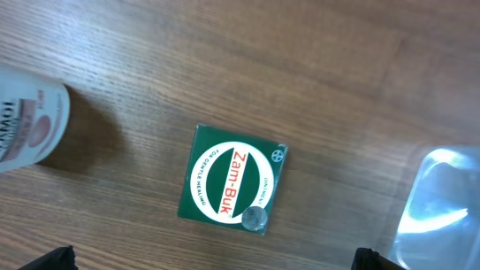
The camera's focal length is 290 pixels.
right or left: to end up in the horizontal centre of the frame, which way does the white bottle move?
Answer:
Right.
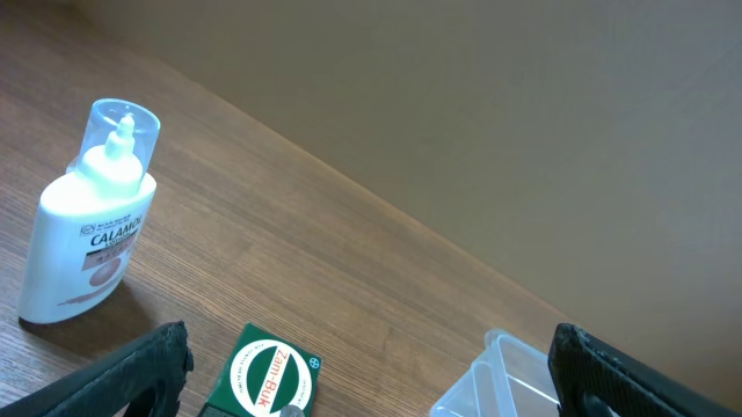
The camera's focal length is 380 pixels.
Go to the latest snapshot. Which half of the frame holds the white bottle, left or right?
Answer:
Left.
